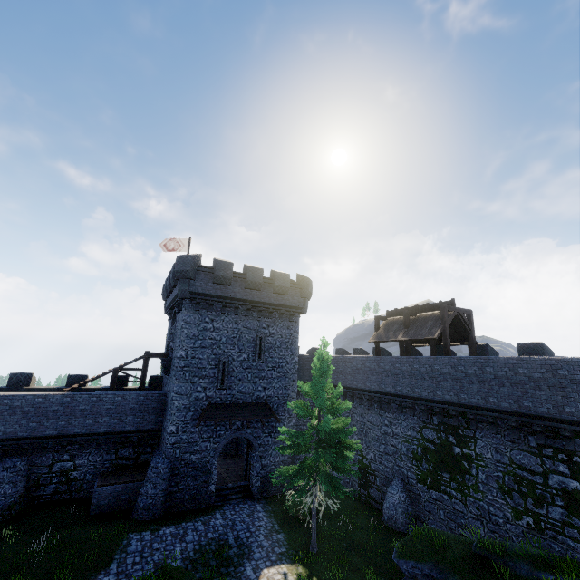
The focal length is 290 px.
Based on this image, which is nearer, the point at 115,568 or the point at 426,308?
the point at 115,568

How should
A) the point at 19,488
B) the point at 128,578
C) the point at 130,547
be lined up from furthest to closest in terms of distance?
the point at 19,488, the point at 130,547, the point at 128,578

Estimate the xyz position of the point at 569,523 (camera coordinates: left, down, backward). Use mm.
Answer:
(-11599, 9681, -12031)

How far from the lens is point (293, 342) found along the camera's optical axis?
2509 centimetres

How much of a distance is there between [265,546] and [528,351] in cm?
1843

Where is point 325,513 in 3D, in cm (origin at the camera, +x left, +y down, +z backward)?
(-232, 1450, -1883)

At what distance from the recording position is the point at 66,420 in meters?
19.4

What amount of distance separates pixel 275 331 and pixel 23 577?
59.1ft

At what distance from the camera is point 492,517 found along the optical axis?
14438 mm

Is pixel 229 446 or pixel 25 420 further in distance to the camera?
pixel 229 446

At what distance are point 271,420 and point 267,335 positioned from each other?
664 cm

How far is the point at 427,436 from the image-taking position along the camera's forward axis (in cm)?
1811

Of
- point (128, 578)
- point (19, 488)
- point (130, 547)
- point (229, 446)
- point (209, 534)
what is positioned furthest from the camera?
point (229, 446)

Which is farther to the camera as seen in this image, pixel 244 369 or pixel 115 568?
pixel 244 369

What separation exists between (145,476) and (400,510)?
668 inches

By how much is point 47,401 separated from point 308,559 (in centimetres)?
1856

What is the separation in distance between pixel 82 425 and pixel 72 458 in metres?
2.19

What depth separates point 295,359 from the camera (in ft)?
81.7

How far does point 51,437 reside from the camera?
18906mm

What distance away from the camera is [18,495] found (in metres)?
17.4

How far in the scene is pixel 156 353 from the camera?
909 inches

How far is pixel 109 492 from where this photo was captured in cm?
1825

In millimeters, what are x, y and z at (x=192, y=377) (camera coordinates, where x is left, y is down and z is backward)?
(6965, 6253, -20734)
